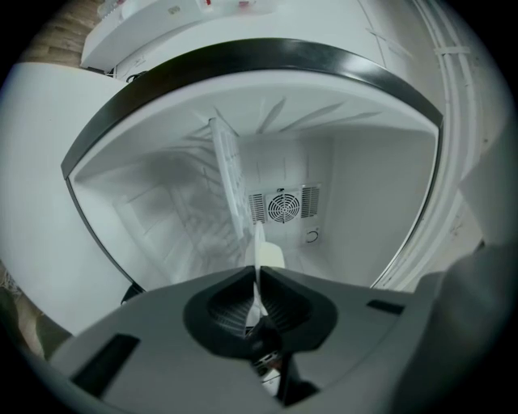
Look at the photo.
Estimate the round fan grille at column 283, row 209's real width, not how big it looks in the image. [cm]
About 7.9 centimetres.

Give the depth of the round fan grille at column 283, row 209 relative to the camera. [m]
Depth: 0.298 metres.

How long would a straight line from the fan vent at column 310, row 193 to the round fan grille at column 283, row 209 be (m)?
Around 0.079 metres, point to point.

